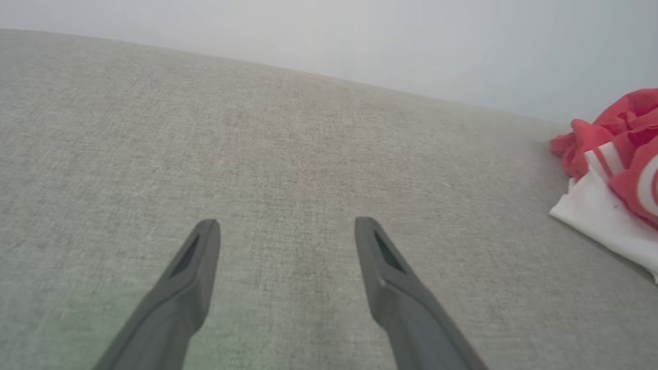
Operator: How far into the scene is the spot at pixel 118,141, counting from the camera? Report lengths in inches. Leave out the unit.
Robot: 7.1
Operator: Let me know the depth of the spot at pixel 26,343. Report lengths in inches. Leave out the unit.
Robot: 4.1
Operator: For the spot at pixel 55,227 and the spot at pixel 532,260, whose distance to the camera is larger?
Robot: spot at pixel 532,260
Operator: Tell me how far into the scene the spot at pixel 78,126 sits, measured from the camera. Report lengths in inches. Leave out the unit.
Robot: 7.2
